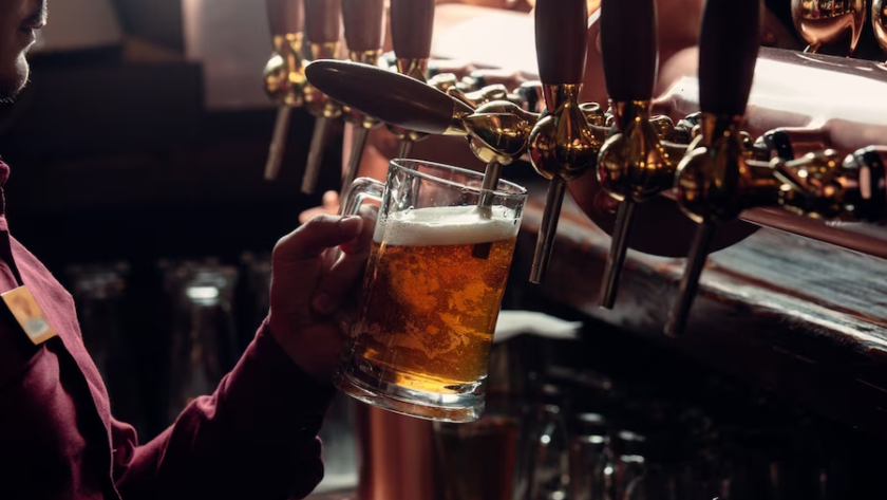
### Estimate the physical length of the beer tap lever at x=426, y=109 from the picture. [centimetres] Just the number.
13.0

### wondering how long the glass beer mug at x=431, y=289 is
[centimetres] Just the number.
15.3

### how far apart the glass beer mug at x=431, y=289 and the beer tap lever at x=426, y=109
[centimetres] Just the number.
11.5

